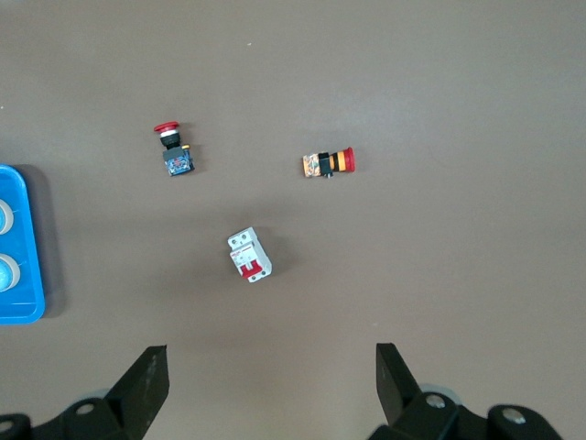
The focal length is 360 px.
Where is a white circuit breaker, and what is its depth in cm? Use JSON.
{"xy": [251, 260], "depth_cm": 52.2}
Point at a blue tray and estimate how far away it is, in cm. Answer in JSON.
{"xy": [21, 300], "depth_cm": 61.0}
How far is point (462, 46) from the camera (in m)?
0.525
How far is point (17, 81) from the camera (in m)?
0.550
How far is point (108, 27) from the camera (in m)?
0.533
